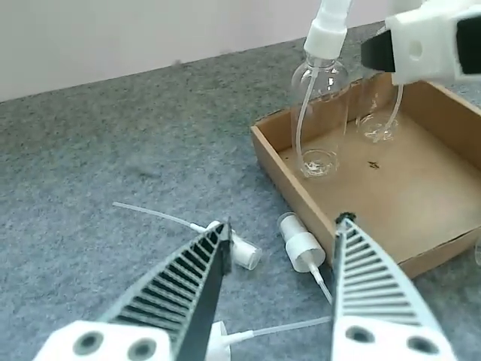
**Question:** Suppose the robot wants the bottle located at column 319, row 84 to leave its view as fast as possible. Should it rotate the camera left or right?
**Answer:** left

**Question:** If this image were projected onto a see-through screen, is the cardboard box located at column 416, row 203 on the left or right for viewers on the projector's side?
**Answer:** right

